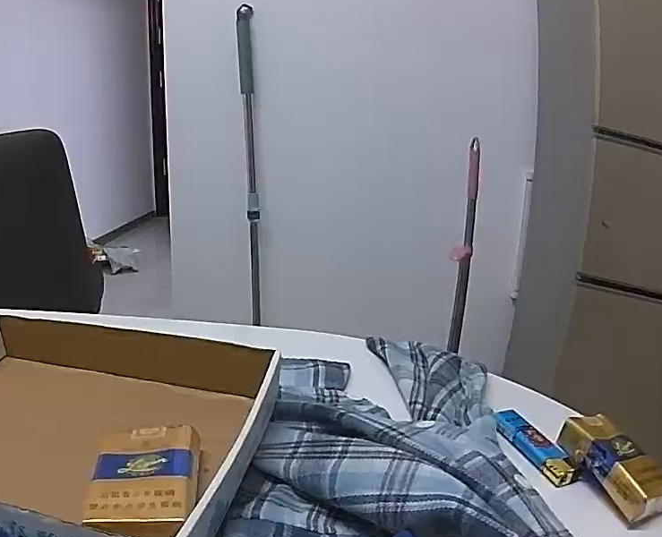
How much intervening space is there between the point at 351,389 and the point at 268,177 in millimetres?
1067

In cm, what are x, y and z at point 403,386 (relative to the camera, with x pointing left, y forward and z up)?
(-5.8, 41.8, -8.8)

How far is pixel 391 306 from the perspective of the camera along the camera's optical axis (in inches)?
57.99

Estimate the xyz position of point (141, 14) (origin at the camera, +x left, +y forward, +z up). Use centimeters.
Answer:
(131.2, 379.7, 203.9)

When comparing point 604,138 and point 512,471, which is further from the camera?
point 604,138

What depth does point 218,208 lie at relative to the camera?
146.1 centimetres

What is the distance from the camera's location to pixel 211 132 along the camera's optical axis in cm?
140.6

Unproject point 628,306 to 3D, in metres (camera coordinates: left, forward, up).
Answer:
(-0.539, 0.885, -0.038)

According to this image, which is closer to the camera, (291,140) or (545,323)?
(545,323)

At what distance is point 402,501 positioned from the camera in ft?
0.779

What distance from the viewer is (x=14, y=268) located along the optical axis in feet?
3.528

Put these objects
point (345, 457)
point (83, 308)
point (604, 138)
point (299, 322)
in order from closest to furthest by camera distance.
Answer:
1. point (345, 457)
2. point (604, 138)
3. point (83, 308)
4. point (299, 322)

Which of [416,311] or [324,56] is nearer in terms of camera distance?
[324,56]

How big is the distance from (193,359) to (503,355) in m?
1.255

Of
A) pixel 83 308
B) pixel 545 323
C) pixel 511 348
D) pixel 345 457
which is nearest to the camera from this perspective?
pixel 345 457

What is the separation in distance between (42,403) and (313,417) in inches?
7.47

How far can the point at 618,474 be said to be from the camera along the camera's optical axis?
30.0cm

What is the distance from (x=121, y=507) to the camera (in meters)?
0.228

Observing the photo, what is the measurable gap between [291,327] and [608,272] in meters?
0.897

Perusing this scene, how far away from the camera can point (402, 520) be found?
232 millimetres

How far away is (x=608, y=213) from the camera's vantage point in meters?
0.855

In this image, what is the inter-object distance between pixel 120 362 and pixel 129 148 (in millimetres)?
3761

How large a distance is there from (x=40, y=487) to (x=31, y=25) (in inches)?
119.41
